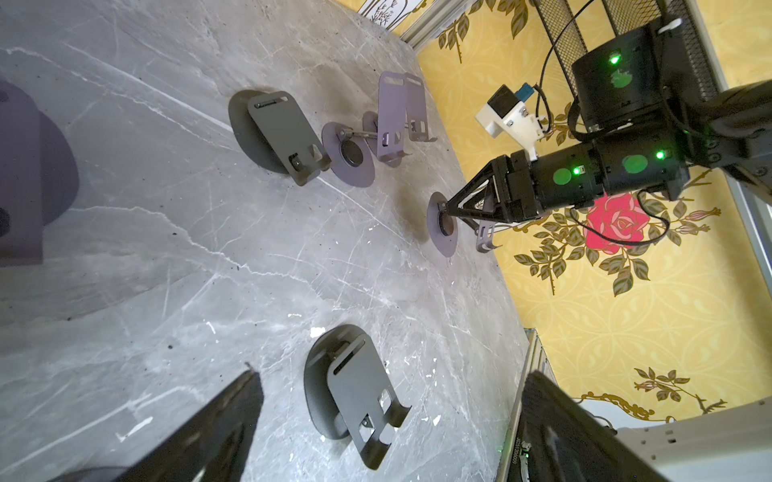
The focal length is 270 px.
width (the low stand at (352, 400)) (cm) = 7.4
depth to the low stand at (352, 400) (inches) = 8.7
